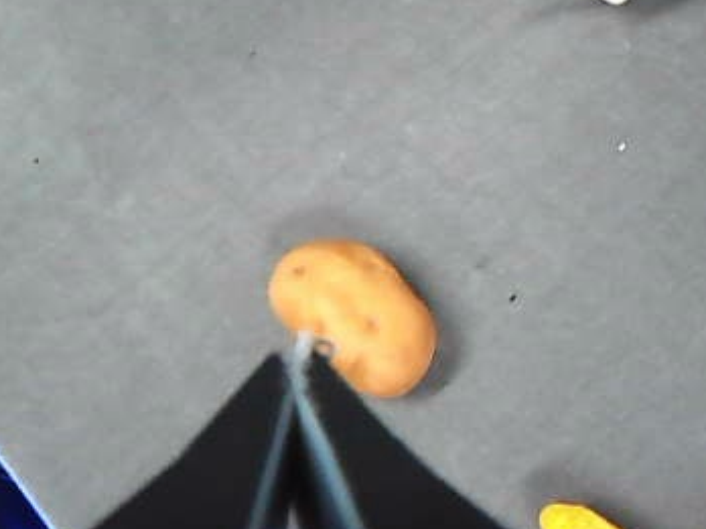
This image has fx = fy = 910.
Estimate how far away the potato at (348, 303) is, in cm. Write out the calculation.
Physical span ≈ 9.0 cm
Opposite edges: (291, 252), (428, 373)
Span in pixels = √((428 − 291)² + (373 − 252)²) = 183 px
Depth = focal length × physical span / span in pixels = 910 × 9.0 / 183 = 44.8 cm
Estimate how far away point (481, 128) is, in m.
0.537
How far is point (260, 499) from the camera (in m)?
0.091
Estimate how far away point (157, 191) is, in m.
0.525
